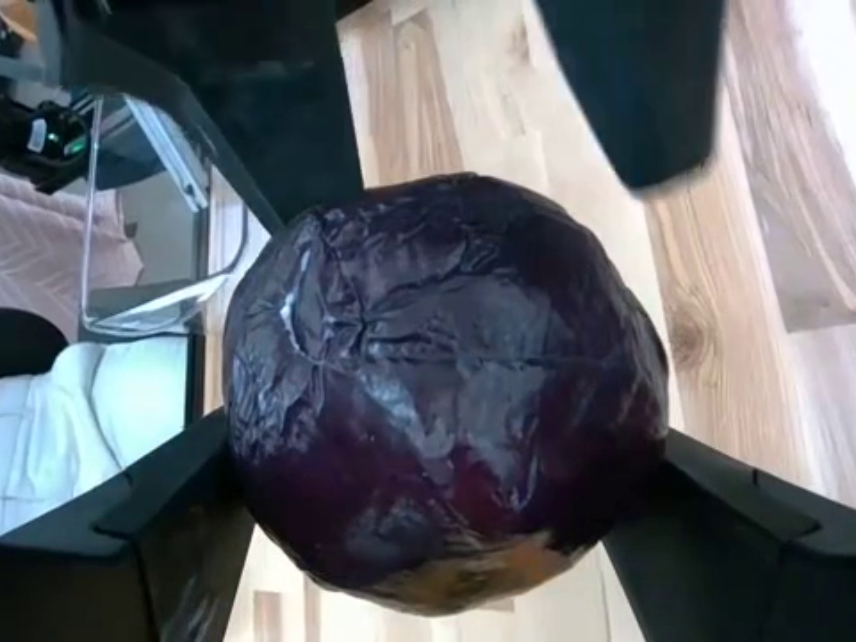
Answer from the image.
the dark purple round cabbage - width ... 2.3 inches
